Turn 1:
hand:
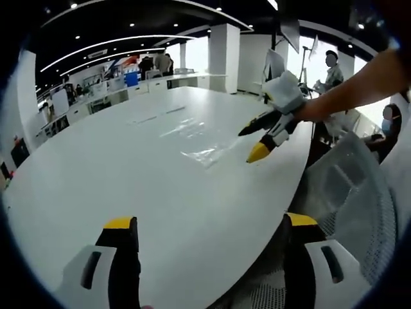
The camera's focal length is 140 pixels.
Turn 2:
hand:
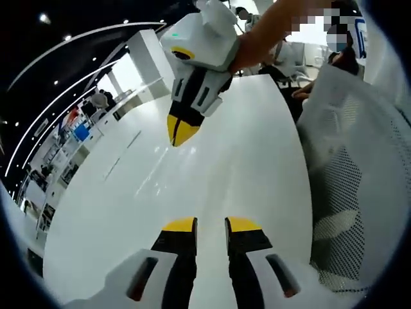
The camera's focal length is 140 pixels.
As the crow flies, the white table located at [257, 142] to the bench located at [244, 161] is 61 millimetres.
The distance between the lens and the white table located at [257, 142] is 283 millimetres.
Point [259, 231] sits 78 millimetres from the camera.
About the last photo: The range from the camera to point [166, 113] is 597 millimetres.
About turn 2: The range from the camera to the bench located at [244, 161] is 257 millimetres.
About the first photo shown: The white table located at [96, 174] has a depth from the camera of 260 millimetres.
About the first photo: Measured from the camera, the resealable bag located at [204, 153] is 345 millimetres away.
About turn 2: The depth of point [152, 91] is 3563 millimetres.
